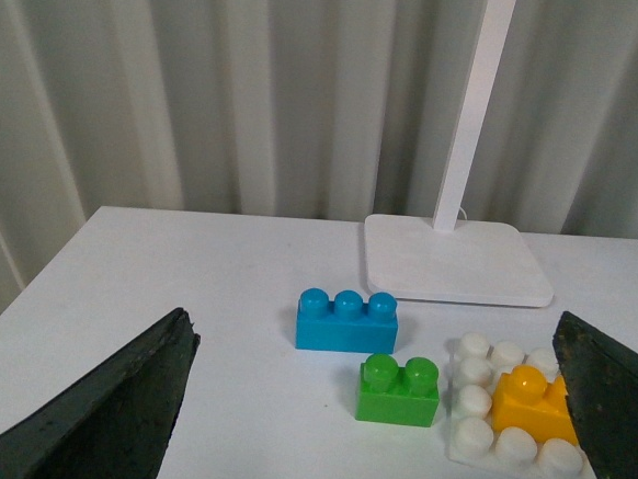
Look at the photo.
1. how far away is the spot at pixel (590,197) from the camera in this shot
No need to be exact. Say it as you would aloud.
sixty-eight centimetres
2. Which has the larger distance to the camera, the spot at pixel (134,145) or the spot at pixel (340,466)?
the spot at pixel (134,145)
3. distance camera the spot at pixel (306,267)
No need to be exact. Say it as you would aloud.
fifty-six centimetres
